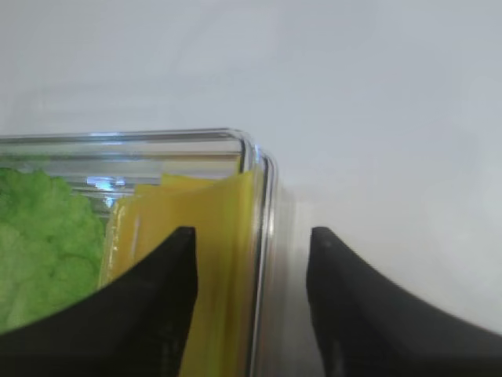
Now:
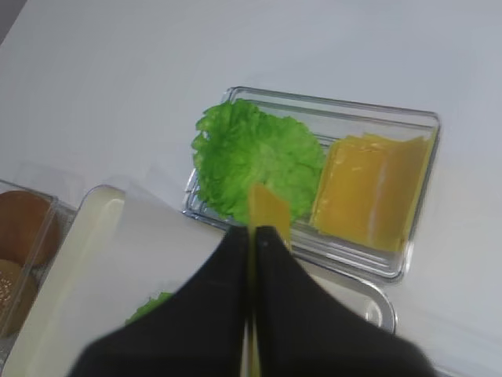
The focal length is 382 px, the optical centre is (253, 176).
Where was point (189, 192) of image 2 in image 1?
out of view
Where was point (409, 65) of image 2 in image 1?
[233, 32]
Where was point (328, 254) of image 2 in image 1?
out of view
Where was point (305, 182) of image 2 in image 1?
[80, 290]
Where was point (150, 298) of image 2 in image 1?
out of view
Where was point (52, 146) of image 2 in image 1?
out of view
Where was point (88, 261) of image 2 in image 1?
out of view
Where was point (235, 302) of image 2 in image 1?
on the gripper
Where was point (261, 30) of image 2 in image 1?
[26, 26]
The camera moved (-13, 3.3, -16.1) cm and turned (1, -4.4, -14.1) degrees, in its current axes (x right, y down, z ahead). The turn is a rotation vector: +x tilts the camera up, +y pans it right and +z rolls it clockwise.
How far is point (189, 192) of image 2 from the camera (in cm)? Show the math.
In image 1: out of view, so can't triangulate
Depth by eye ~ 35.9 cm
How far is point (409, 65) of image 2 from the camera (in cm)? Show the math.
In image 1: (233, 32)
Lens distortion: small
With the camera's turn undone = (233, 32) rotated by (-1, 4.4, 14.1) degrees = (297, 42)
Shift in x = 297 - 409 = -112 px
Pixels from centre = 297 - 253 = 44 px
Depth = (focal length * move right - pixels from centre * move ahead) / shift = (382 * (-13) - 44 * (-16.1)) / (-112) = (-4966 - (-708.4)) / (-112) = -4257.6 / (-112) = 38.0 cm
